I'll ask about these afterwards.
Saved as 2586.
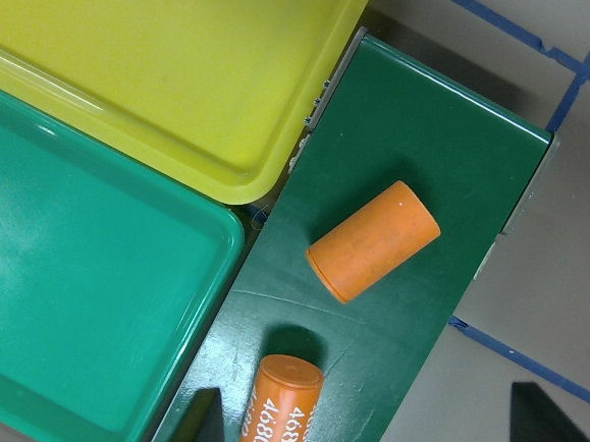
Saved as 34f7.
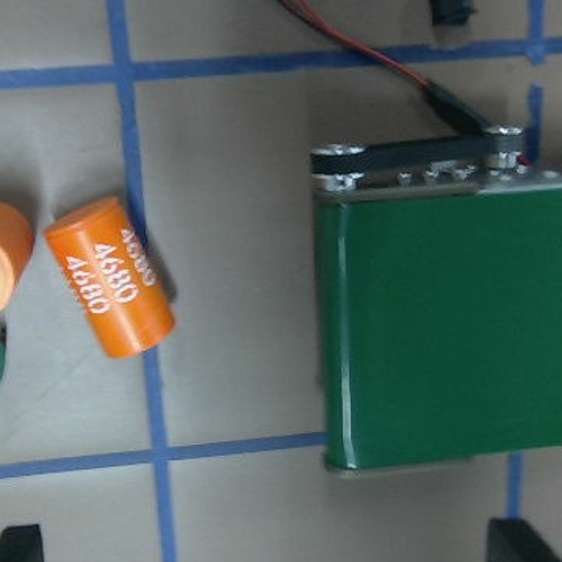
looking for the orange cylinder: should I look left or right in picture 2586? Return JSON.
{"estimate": "right"}
